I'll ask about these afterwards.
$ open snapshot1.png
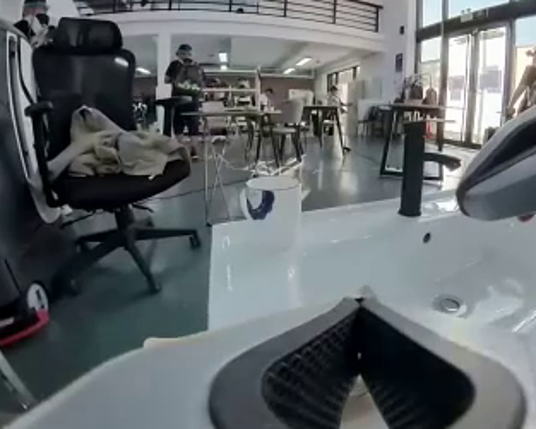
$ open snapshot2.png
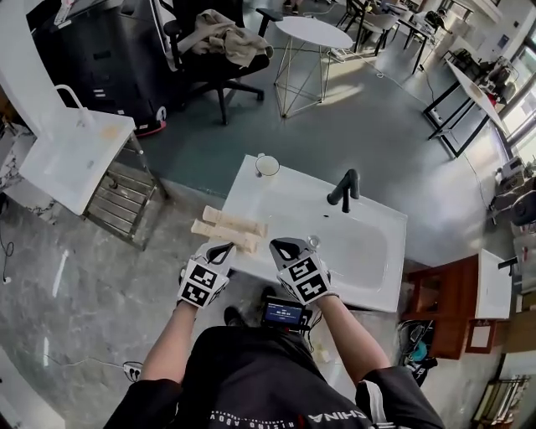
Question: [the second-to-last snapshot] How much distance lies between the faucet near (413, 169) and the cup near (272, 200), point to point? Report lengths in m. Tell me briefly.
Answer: It's about 0.26 m.

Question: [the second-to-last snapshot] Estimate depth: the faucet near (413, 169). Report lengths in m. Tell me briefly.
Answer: That's 0.40 m.

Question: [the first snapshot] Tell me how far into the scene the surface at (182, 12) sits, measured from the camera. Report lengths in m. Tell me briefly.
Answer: The camera is 4.54 m from the surface at (182, 12).

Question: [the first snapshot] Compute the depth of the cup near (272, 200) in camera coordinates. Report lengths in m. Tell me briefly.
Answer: Estimated at 0.34 m.

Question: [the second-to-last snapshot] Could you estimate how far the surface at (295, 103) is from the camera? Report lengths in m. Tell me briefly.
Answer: It's 2.84 m away.

